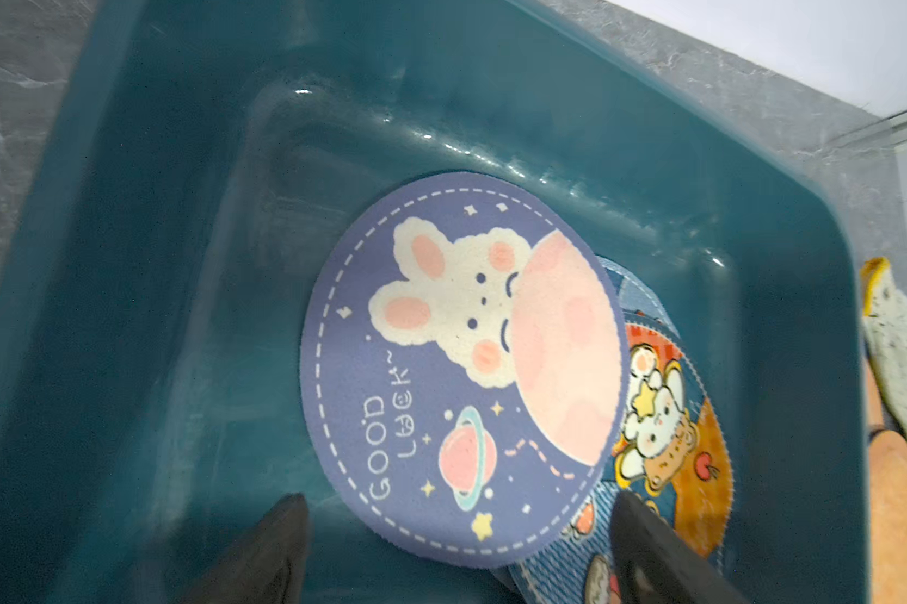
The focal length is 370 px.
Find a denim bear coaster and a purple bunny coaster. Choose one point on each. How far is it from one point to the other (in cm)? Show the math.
Denim bear coaster: pixel (662, 437), depth ≈ 22.4 cm
Purple bunny coaster: pixel (460, 369), depth ≈ 17.1 cm
Gap across the image ≈ 13.4 cm
Depth gap = 22.4 - 17.1 = 5.3 cm
Distance = sqrt(gap across the image^2 + depth gap^2) = sqrt(13.4^2 + 5.3^2) = 14.4 cm
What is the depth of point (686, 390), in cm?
23.8
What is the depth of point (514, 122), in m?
0.180
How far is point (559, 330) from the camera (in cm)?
19.1
